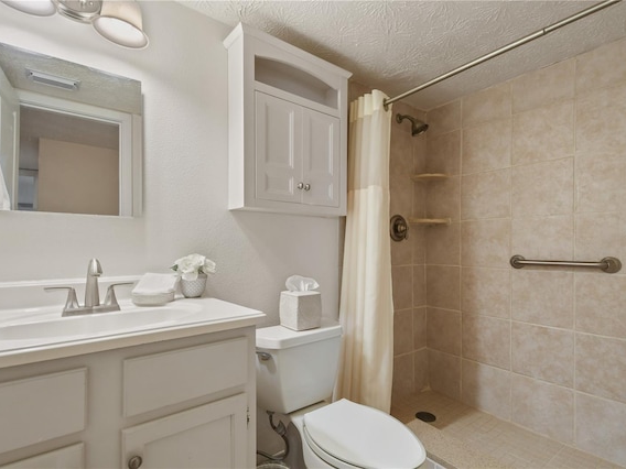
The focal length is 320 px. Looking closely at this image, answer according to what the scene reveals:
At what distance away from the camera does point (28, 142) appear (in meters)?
1.12

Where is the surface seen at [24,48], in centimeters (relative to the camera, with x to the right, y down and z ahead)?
(-101, -65, 112)

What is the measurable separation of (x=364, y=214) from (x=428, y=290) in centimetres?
107

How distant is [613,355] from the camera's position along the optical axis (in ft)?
5.47

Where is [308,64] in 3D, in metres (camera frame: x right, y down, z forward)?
(-0.03, -0.89, 1.66)

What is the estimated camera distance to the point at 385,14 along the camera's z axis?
1481 millimetres

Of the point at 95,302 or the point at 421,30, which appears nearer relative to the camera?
the point at 95,302

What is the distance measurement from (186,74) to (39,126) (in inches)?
24.1

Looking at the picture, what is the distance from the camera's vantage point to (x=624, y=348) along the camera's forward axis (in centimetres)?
163

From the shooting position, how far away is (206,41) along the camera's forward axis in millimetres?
1501

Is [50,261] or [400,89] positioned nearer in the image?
[50,261]

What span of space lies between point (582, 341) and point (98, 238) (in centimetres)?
245

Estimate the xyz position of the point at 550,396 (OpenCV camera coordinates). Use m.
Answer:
(1.39, 0.95, 1.88)

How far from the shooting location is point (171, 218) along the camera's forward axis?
1390 millimetres

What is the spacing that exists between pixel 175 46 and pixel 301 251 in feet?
3.77

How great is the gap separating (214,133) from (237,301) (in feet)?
2.67

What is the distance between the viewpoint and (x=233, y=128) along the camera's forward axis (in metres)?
1.52

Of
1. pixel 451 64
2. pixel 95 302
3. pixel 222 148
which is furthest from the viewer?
pixel 451 64

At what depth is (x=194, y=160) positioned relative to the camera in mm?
1460

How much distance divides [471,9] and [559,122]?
915mm

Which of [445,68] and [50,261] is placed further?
[445,68]

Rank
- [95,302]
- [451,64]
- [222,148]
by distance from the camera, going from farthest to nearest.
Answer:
1. [451,64]
2. [222,148]
3. [95,302]

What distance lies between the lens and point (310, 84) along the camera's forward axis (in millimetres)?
1823
